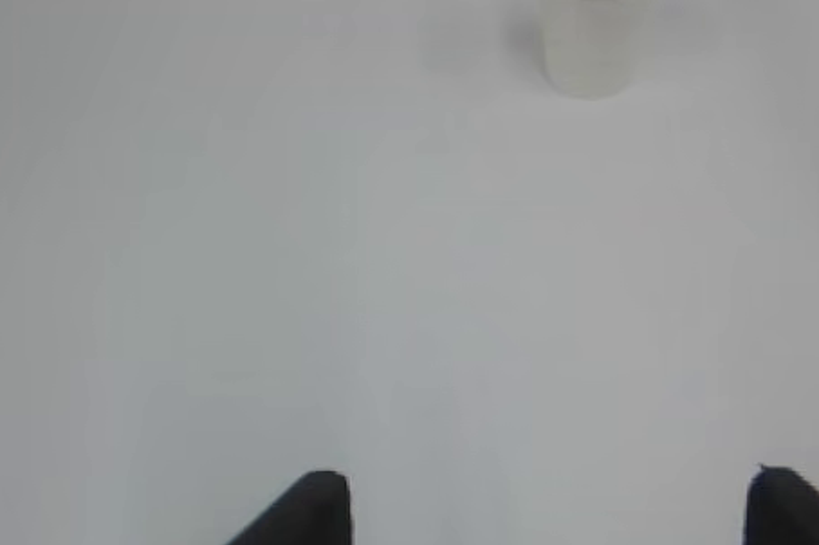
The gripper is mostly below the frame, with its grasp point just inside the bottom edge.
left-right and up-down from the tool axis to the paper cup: right 28 millimeters and up 53 millimeters
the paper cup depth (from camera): 474 millimeters
